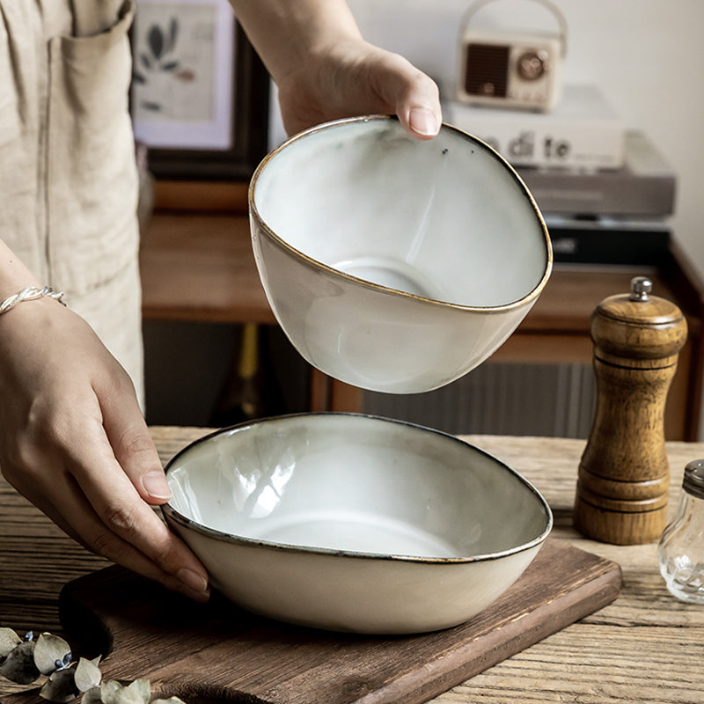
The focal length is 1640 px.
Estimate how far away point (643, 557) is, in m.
0.997
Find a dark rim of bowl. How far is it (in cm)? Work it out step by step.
Position in the image: (351, 553)
Edges: (166, 474), (552, 517)
Span in pixels = √((552 − 166)² + (517 − 474)²) = 388 px
True span ≈ 20.4 cm
Depth = focal length × true span / span in pixels = 1640 × 20.4 / 388 = 86.2 cm
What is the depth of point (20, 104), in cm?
119.5
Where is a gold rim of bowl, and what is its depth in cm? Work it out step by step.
Position in the image: (382, 287)
Edges: (250, 184), (551, 258)
Span in pixels = √((551 − 250)² + (258 − 184)²) = 310 px
True span ≈ 16.3 cm
Depth = focal length × true span / span in pixels = 1640 × 16.3 / 310 = 86.2 cm
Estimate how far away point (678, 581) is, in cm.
94.8
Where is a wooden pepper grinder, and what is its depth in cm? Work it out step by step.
Position in the image: (630, 419)
Edges: (617, 543), (643, 276)
Span in pixels = √((643 − 617)² + (543 − 276)²) = 268 px
True span ≈ 16.3 cm
Depth = focal length × true span / span in pixels = 1640 × 16.3 / 268 = 99.7 cm
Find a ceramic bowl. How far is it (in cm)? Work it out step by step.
Position in the image: (354, 522)
Edges: (172, 501), (541, 543)
Span in pixels = √((541 − 172)² + (543 − 501)²) = 371 px
True span ≈ 21.9 cm
Depth = focal length × true span / span in pixels = 1640 × 21.9 / 371 = 96.8 cm
